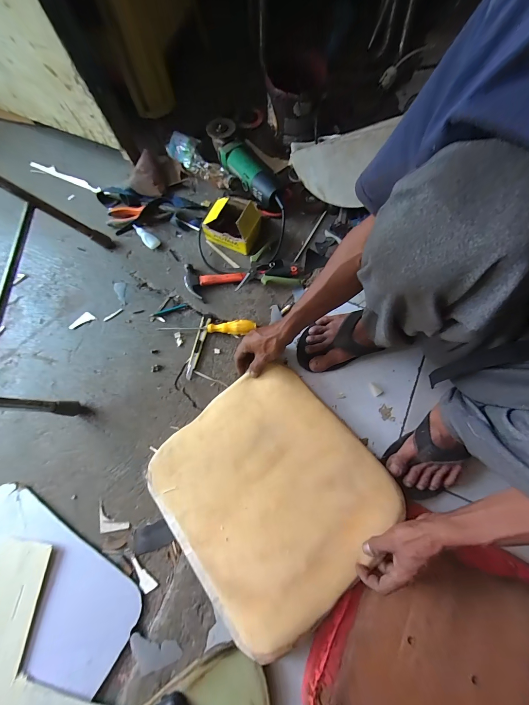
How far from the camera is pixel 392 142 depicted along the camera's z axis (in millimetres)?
290

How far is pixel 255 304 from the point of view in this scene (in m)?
0.639

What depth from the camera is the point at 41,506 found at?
0.517 m

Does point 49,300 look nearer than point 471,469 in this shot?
No

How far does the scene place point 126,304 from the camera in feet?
2.088

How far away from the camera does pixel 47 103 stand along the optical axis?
2.065ft

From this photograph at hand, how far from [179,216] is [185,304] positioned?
0.234m

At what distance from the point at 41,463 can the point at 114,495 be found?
165mm

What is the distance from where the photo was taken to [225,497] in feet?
1.634

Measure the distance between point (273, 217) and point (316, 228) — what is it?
0.111 metres

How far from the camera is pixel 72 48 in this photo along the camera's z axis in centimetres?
70.0

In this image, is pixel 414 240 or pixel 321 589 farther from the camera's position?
pixel 321 589

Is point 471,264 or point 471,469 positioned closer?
point 471,264

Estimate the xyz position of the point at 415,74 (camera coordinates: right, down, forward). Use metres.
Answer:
(0.446, -0.822, 0.813)

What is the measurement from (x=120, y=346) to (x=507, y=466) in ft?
2.219

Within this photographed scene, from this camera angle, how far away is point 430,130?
0.201 meters

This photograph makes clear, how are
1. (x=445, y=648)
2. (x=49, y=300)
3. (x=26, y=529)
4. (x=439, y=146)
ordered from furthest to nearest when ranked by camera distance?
(x=49, y=300) → (x=26, y=529) → (x=445, y=648) → (x=439, y=146)

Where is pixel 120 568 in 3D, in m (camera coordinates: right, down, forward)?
(-0.263, 0.394, 0.501)

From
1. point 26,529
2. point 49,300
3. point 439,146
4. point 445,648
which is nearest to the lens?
point 439,146

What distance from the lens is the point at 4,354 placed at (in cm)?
60.6

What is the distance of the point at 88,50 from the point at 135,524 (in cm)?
111.5

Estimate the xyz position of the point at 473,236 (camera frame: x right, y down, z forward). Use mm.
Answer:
(127, -71, 167)

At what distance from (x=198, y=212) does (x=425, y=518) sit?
77.6 centimetres
